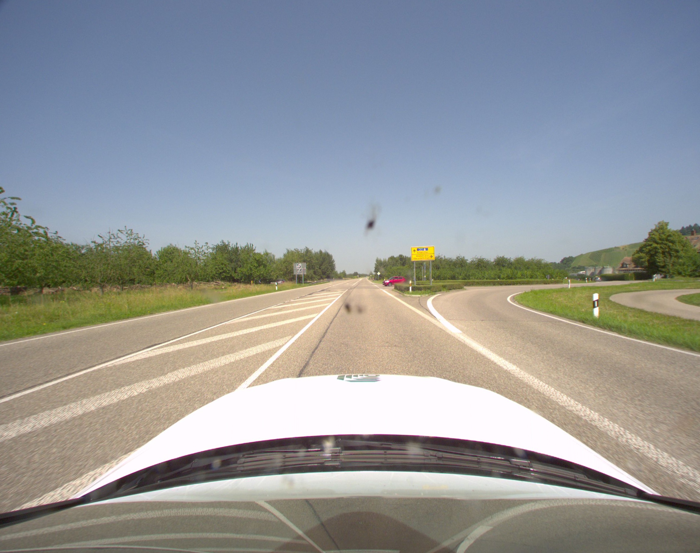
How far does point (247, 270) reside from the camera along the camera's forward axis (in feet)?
150

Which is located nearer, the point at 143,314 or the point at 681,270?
the point at 143,314

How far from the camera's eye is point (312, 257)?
2906 inches

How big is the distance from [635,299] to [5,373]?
89.7ft

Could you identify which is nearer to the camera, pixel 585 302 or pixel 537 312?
pixel 537 312

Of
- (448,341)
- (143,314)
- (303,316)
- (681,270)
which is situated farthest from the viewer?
(681,270)

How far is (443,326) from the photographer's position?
26.0 feet

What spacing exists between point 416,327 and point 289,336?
364cm

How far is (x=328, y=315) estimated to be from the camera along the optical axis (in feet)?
34.5

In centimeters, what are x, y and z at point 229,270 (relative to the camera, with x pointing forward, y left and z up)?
(4591, 2198, 78)

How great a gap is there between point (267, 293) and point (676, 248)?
83.5 meters

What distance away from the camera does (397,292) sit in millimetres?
24500

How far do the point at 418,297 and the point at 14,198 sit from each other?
2527 centimetres

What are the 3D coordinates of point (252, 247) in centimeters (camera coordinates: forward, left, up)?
(5476, 2130, 573)

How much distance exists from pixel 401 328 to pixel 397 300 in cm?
885

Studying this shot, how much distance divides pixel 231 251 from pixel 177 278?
64.3ft

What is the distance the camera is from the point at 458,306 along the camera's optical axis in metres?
12.7

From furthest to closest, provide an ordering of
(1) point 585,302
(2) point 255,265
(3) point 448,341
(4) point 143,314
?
(2) point 255,265 → (1) point 585,302 → (4) point 143,314 → (3) point 448,341

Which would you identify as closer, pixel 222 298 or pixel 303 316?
pixel 303 316

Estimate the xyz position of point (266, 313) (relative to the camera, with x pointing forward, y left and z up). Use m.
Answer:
(11.48, 3.85, -1.66)

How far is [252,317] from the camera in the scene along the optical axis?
10.1m

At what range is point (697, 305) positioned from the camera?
1398 cm

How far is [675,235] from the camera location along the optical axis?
57.5m
